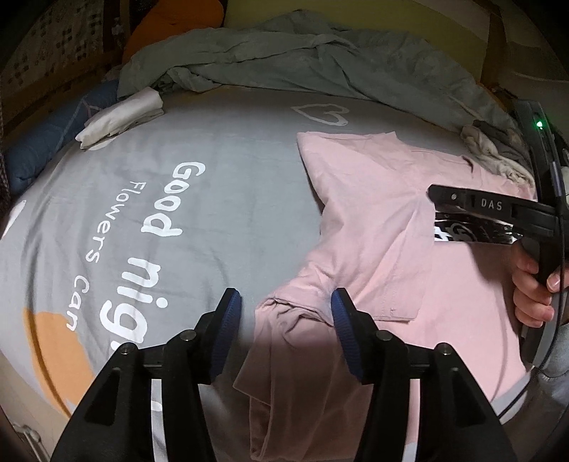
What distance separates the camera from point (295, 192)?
0.182m

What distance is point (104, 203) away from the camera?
0.160 m

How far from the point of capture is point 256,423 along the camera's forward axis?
0.077 meters

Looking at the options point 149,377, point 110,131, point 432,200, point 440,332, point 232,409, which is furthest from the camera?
point 110,131

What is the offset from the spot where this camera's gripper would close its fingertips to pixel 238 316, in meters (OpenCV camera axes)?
(-0.024, 0.007, -0.022)

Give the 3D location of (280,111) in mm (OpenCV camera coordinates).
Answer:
(-5, -219, 334)

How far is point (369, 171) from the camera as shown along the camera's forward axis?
196mm

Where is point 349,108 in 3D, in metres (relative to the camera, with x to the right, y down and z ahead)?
(0.139, -0.271, 0.388)

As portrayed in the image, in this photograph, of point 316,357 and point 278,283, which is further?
point 278,283

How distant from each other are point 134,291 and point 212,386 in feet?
0.251

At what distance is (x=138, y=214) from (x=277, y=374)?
159 millimetres

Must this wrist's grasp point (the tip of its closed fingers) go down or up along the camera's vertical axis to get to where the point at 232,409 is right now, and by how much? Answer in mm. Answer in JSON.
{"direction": "down", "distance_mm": 51}

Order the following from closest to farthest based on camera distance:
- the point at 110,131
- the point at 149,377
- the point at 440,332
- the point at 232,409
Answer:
the point at 149,377, the point at 232,409, the point at 440,332, the point at 110,131

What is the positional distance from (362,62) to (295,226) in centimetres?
56.2

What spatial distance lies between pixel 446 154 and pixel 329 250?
322mm

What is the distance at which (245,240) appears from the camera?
0.479ft

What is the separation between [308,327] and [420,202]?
156 mm

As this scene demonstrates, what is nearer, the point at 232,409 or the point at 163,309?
the point at 232,409

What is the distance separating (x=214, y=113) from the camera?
1.021ft

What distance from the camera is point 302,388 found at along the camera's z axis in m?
0.087

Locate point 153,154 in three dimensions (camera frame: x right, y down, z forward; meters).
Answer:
(-0.158, -0.101, 0.219)

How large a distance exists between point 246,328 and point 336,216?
9.4cm

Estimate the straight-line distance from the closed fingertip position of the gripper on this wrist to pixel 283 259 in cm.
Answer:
2.3

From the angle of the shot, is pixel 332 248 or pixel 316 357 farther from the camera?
pixel 332 248

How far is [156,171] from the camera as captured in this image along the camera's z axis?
195mm

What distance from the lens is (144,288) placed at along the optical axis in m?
0.116

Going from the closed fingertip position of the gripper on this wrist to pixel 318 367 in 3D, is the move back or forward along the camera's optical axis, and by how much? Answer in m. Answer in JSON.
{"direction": "back", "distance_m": 0.038}
